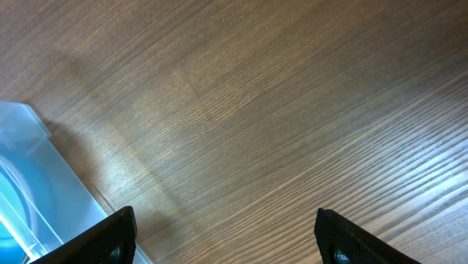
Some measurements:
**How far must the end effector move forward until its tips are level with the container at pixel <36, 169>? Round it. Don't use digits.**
twenty centimetres

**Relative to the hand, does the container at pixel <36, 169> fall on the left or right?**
left

